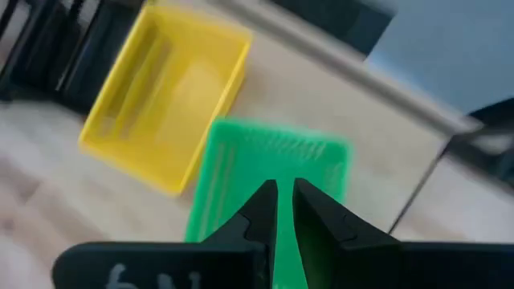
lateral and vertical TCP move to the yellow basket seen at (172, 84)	left 11.5 cm / up 1.6 cm
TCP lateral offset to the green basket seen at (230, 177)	left 3.7 cm
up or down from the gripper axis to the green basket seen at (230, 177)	down
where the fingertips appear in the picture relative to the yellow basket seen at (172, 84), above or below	below
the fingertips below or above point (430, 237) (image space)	above
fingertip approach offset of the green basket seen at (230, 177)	11.0 cm
